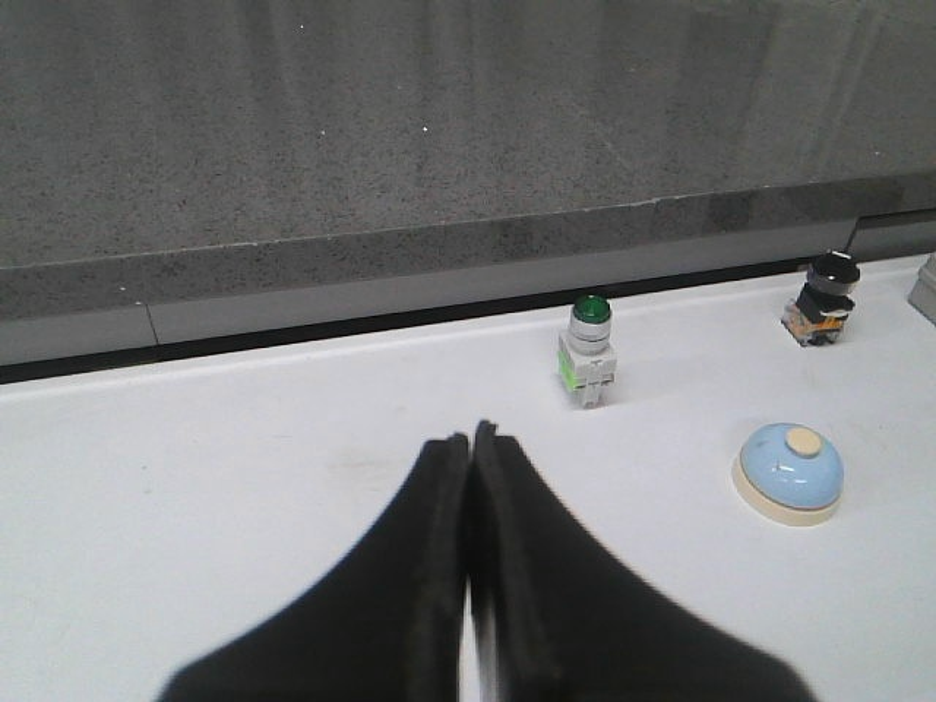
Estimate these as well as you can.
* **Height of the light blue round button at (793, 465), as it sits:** 4.3 centimeters
